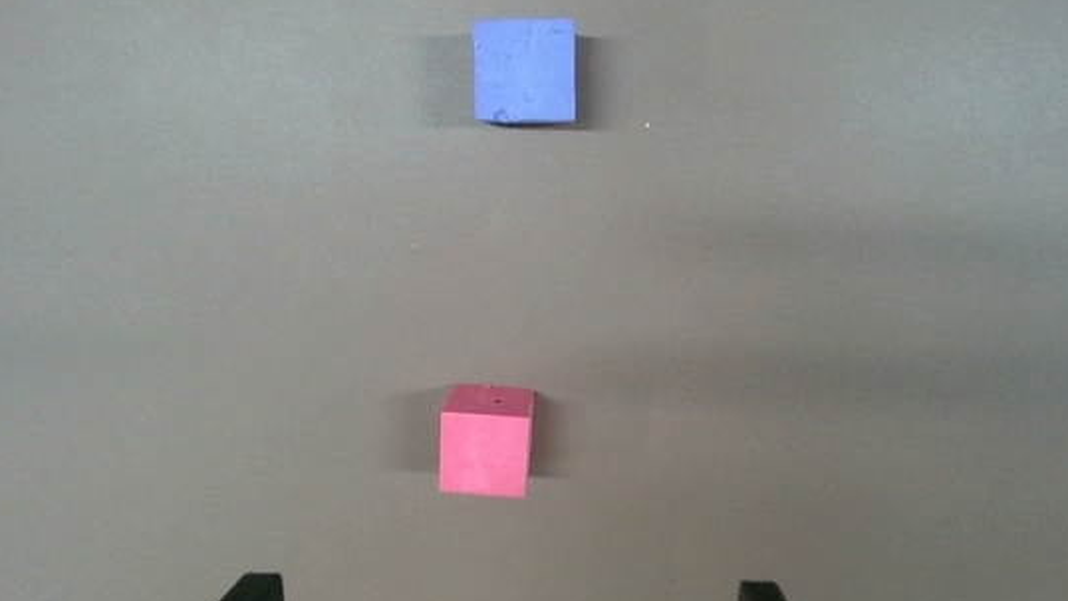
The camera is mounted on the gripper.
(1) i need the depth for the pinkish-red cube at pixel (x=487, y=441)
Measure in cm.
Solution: 52.1 cm.
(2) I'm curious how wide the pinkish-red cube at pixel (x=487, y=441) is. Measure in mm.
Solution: 62 mm.
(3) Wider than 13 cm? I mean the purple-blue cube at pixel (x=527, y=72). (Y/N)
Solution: N.
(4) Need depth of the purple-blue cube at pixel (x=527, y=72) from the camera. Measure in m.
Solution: 0.464 m.
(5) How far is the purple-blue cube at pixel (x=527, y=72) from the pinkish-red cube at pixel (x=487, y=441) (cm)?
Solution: 24.0 cm.
